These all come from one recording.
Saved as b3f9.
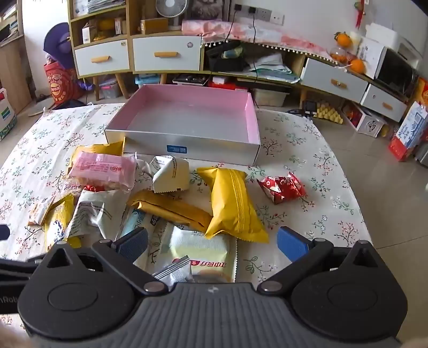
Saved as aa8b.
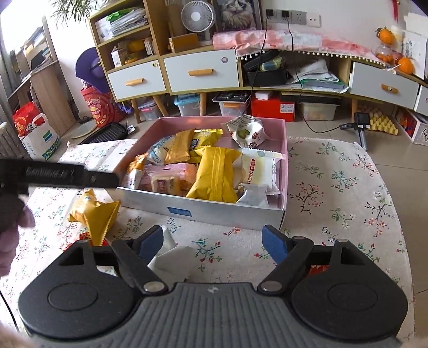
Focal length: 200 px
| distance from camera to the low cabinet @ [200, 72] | 847 mm |
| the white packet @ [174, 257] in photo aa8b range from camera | 172 mm |
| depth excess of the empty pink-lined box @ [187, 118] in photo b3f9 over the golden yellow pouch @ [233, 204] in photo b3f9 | 180 mm |
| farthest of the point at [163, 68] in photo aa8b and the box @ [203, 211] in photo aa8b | the point at [163, 68] in photo aa8b |
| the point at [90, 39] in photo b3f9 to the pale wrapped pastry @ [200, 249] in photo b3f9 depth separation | 536 mm |
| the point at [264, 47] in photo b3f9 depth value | 876 mm |
